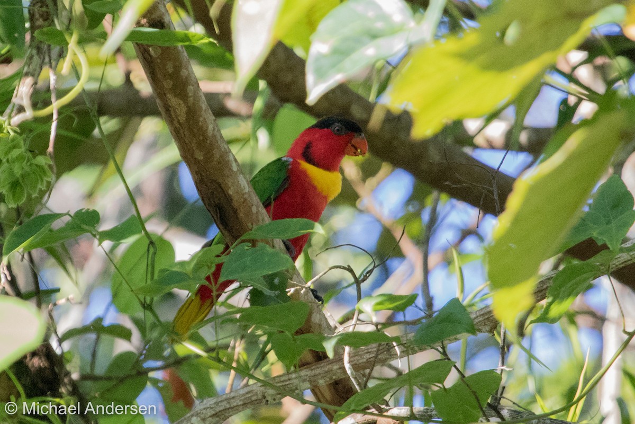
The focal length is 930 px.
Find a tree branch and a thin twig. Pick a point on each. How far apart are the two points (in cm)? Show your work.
Tree branch: pixel (150, 107), depth ~ 112.0 cm
Thin twig: pixel (427, 252), depth ~ 86.8 cm
Gap in the image plane ~ 34.6 cm
Depth gap = 112.0 - 86.8 = 25.2 cm
Distance = sqrt(gap in the image plane**2 + depth gap**2) = sqrt(34.6**2 + 25.2**2) = 42.8 cm
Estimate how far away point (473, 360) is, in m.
1.361
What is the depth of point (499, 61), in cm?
41.7
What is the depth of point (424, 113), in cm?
42.2
